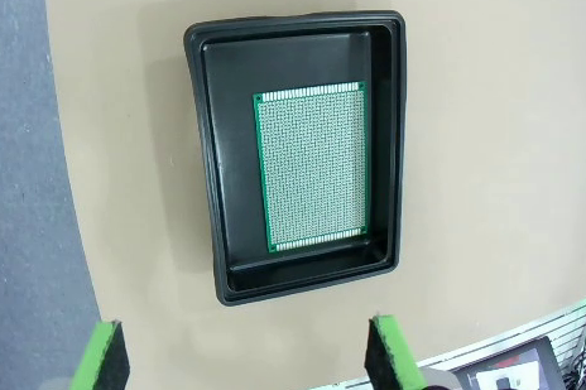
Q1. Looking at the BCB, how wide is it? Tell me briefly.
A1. It measures about 8.0 centimeters.

